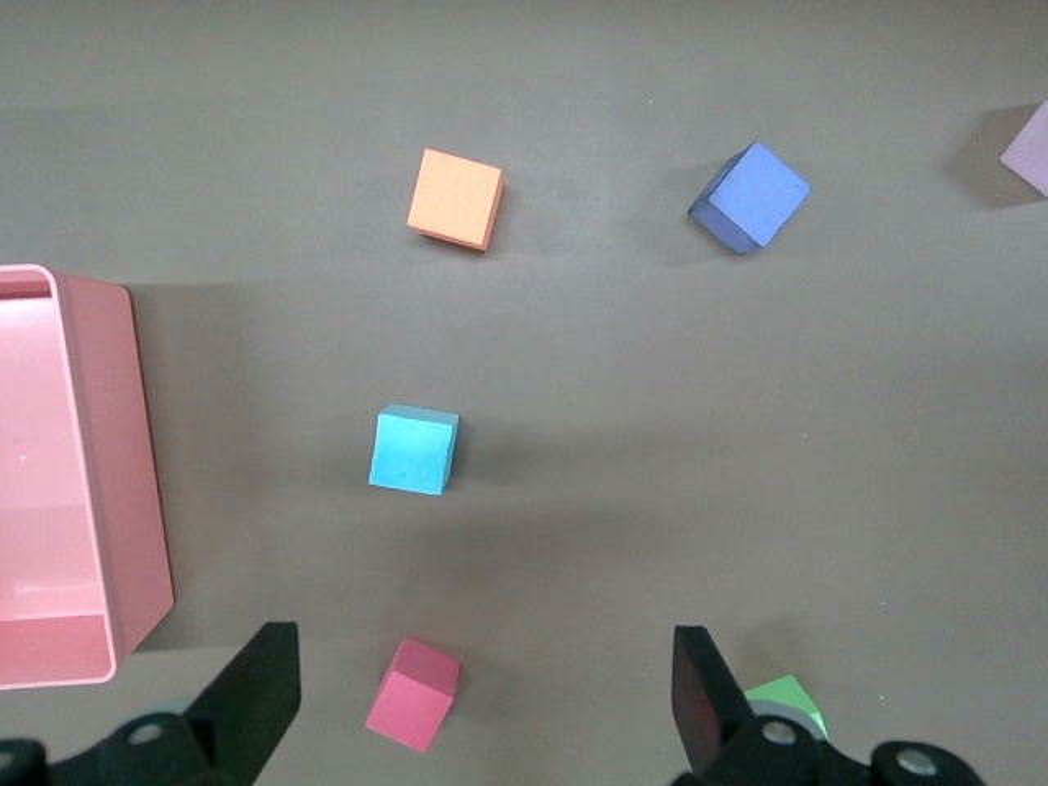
Prompt: Which of the two gets the larger horizontal pixel coordinate, the purple cube located at (1024, 156) or the blue block located at (755, 195)?
Response: the purple cube

Prompt: To centre the purple cube located at (1024, 156) by trimming the frame, which side should I trim, left or right?
Response: left

